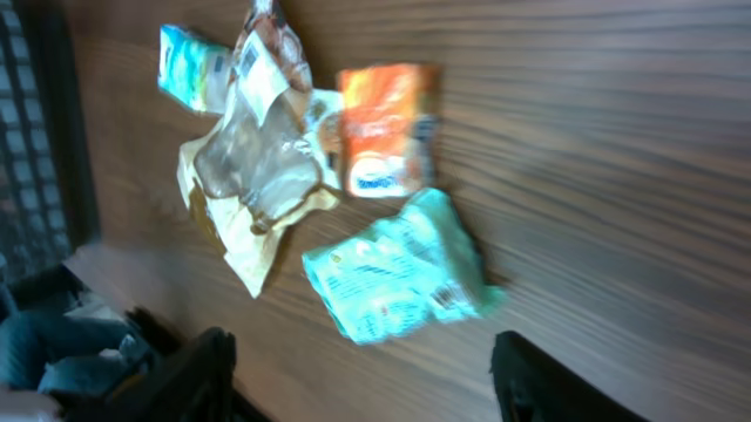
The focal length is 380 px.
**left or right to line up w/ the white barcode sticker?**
Left.

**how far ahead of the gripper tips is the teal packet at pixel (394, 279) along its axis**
Approx. 12.5 cm.

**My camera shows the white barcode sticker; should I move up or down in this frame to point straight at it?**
Up.

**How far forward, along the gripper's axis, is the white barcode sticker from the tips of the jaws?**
Approx. 18.8 cm.

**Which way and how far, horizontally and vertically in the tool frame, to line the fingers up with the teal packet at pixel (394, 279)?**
1.3 cm to the right, 6.6 cm down.

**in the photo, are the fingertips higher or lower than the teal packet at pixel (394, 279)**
Lower.

